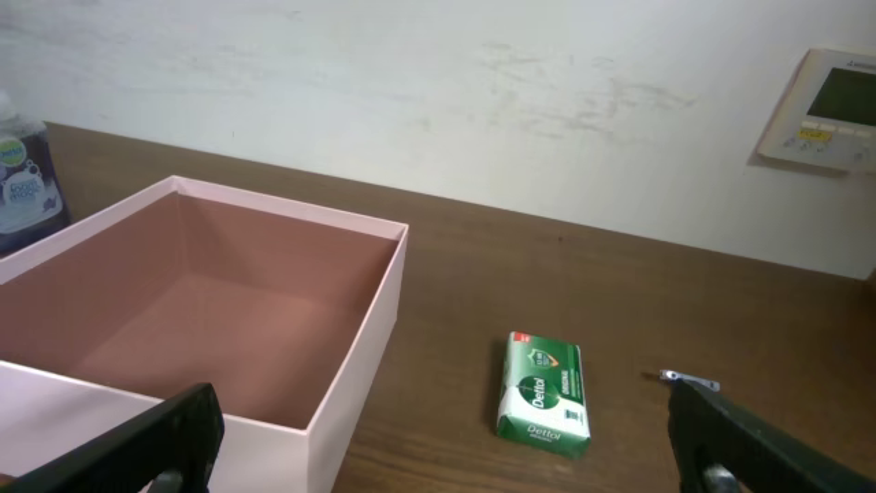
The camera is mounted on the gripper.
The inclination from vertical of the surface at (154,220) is 0 deg.
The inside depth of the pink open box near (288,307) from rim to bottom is 9 cm.
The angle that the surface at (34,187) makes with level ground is 90 deg.
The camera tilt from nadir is 61 deg.
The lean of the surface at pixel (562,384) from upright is 88 deg.
